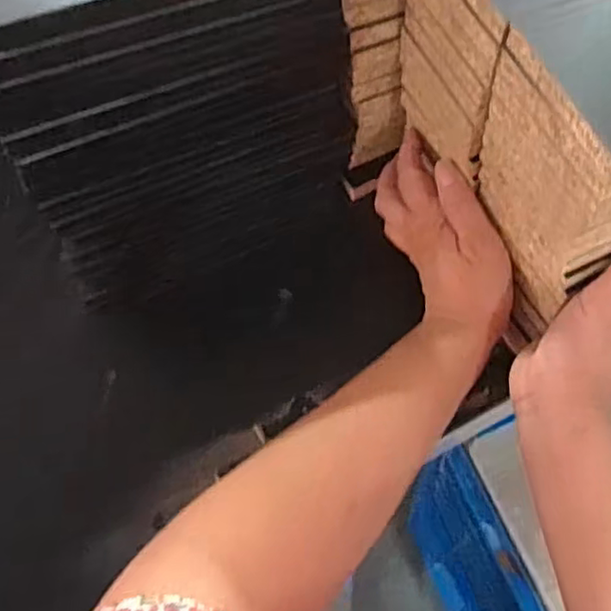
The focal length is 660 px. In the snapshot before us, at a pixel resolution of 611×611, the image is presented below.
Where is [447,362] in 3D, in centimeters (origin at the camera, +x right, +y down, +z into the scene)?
(8.5, 3.3, 38.2)

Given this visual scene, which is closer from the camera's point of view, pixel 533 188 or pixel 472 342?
pixel 533 188

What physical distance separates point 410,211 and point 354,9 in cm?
13.2

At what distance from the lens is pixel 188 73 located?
369 millimetres

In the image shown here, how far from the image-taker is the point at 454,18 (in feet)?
1.067

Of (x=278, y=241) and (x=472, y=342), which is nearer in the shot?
(x=472, y=342)

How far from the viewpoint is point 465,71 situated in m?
0.338

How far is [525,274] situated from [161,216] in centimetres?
24.3

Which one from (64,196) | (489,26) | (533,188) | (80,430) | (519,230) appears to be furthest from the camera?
(80,430)

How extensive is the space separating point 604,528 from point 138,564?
0.226 m

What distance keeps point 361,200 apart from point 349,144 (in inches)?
2.32

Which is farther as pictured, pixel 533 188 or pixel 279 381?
pixel 279 381

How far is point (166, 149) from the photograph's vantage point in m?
0.414

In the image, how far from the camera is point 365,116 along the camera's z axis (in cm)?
45.4

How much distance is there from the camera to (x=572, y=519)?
0.338 m

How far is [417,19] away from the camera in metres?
0.365

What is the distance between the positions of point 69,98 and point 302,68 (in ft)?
0.428

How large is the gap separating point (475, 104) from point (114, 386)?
30.1cm

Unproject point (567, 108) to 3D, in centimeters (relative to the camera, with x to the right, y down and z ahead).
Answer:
(11.4, -8.6, 26.6)

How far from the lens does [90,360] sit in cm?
47.2

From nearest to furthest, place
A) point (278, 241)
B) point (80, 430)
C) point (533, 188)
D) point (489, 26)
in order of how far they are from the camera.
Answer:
point (489, 26), point (533, 188), point (80, 430), point (278, 241)

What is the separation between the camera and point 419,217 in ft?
1.389

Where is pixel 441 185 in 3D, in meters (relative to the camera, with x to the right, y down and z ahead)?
(0.087, -0.076, 0.401)
